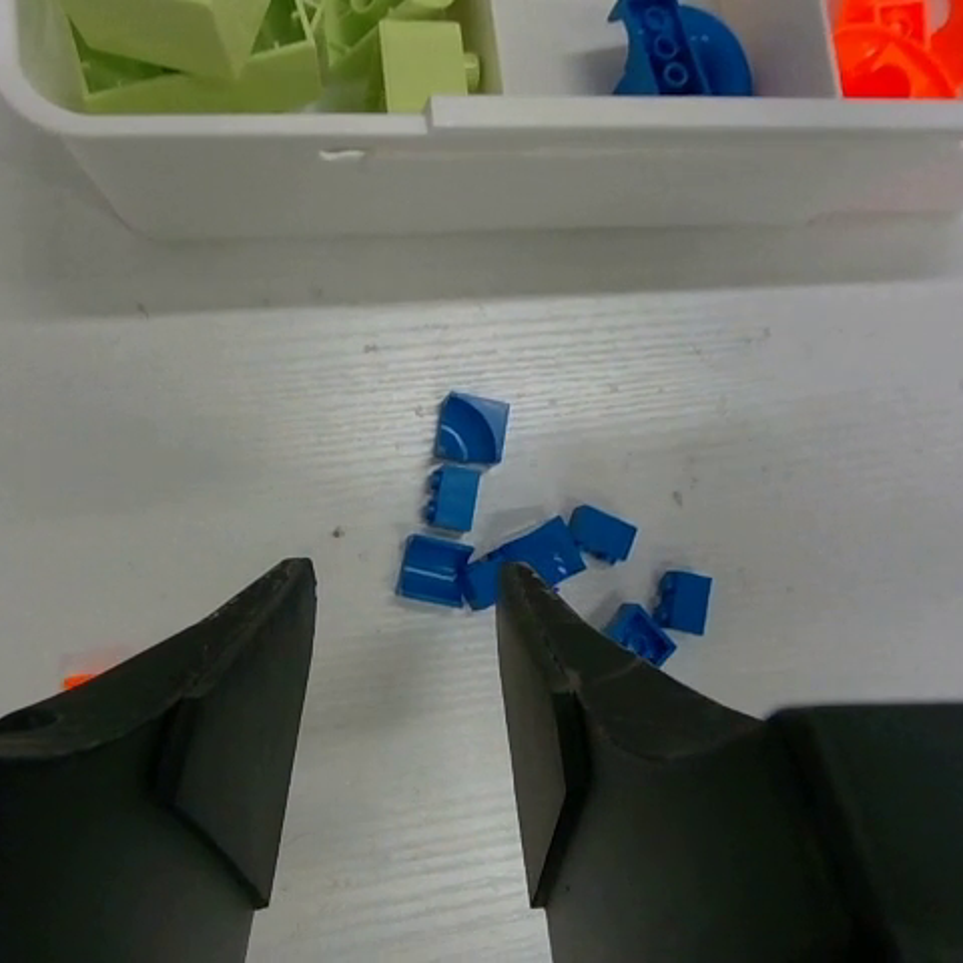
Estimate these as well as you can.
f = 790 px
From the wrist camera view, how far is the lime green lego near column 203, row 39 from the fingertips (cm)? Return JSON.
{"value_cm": 10.4}

